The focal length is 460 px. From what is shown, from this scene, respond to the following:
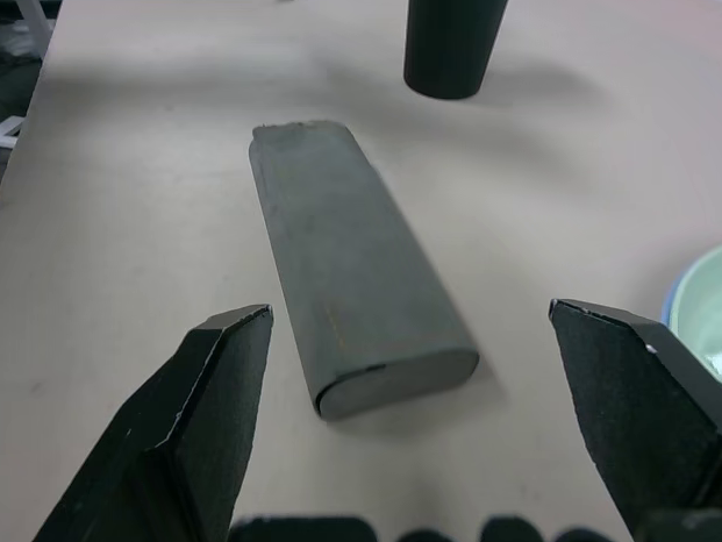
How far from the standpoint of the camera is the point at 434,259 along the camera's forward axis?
0.208 meters

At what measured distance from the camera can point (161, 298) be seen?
0.182 metres

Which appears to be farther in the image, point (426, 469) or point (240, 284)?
point (240, 284)

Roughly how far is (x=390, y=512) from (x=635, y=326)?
3.70 inches

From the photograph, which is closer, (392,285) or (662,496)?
(662,496)

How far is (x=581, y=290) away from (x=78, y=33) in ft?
1.291

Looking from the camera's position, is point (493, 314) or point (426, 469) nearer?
point (426, 469)

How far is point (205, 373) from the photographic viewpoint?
0.068 m

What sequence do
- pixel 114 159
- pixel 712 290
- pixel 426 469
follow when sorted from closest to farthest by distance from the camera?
pixel 426 469 → pixel 712 290 → pixel 114 159

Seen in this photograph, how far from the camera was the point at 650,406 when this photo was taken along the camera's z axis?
0.069 metres

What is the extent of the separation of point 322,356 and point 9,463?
0.098 m

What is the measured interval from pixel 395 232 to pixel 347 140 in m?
0.074

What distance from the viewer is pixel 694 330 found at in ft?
0.574

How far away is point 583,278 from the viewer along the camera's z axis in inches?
8.20

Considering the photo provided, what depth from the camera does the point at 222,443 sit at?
0.072 metres

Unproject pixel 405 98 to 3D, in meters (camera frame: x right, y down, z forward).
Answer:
(0.031, -0.119, 0.316)

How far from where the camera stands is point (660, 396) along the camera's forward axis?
0.218 feet

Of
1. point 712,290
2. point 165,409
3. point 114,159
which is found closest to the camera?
point 165,409

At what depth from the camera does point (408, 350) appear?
5.87 inches

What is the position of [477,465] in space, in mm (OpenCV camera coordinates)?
(37, 62, 146)

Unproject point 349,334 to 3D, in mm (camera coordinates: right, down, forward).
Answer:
(-4, 21, 151)

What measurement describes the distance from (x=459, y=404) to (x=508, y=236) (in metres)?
0.097
